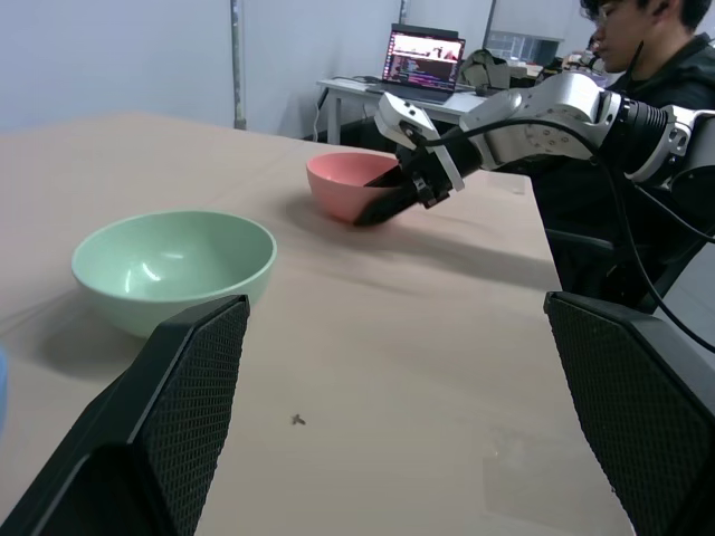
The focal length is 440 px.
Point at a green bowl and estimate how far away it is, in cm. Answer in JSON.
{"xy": [174, 265], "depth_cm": 35.5}
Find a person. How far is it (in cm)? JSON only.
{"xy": [647, 67], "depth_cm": 89.3}
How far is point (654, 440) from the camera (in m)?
0.07
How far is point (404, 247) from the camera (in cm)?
45.2
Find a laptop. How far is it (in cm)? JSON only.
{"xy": [423, 58], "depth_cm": 156.1}
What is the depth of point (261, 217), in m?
0.49
